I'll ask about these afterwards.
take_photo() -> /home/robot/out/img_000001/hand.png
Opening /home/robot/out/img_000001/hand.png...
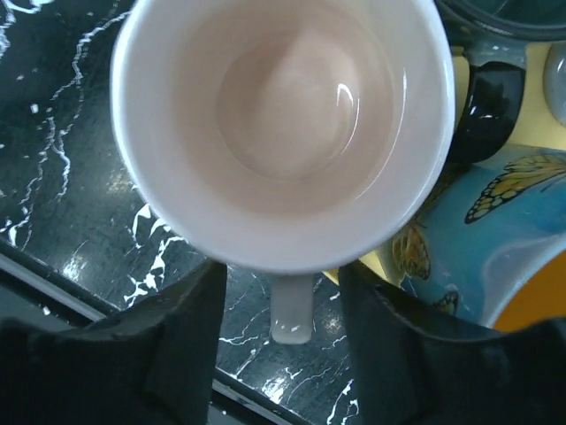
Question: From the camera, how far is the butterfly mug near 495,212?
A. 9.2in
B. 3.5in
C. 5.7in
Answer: B

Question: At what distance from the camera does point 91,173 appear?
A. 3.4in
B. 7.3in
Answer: B

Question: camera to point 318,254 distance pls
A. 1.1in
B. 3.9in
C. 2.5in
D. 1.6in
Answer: B

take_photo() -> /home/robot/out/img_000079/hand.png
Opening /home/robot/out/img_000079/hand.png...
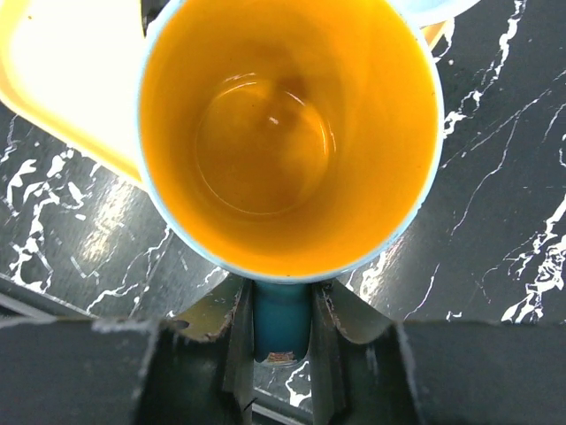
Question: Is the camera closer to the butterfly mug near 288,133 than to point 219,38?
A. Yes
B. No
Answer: B

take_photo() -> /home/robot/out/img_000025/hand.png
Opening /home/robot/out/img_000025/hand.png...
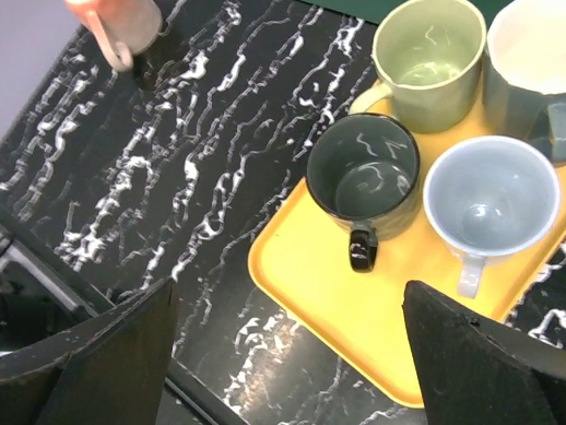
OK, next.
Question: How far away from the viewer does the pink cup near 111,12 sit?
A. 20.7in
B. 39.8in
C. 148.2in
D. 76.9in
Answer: A

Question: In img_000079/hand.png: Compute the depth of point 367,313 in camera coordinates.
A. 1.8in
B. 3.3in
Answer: B

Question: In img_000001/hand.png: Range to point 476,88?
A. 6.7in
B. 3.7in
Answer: B

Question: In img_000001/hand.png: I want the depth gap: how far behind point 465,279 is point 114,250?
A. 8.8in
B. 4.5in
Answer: B

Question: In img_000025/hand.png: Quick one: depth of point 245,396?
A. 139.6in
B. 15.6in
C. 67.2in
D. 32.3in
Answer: B

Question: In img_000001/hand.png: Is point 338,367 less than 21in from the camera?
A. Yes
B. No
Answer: A

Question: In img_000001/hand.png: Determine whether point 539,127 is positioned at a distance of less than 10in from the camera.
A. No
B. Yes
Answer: B

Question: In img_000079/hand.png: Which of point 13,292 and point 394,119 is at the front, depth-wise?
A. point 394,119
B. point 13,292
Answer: A

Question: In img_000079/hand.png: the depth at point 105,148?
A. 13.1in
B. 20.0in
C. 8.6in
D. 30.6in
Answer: C

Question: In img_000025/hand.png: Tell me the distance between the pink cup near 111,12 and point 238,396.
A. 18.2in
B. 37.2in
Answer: A

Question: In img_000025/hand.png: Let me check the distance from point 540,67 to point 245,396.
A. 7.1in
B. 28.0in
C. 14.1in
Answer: C

